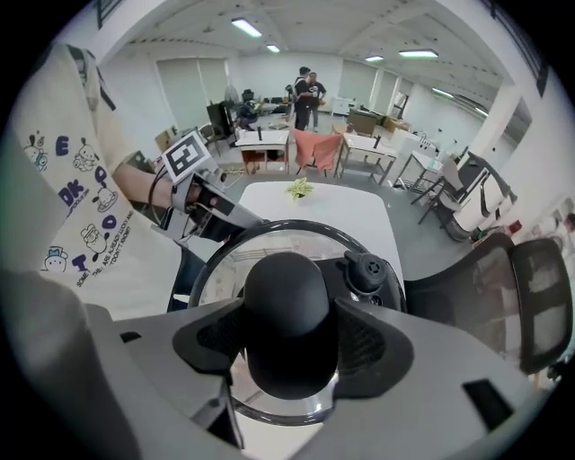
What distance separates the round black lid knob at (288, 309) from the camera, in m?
Estimated at 0.088 meters.

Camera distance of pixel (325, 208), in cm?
Approximately 49.4 centimeters.

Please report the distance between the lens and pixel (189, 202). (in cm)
Estimated at 16.4 centimeters.

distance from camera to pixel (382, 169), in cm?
Around 174.6 centimeters.

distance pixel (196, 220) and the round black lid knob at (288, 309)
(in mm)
Best guess: 187 millimeters.

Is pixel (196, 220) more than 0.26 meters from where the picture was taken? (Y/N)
N

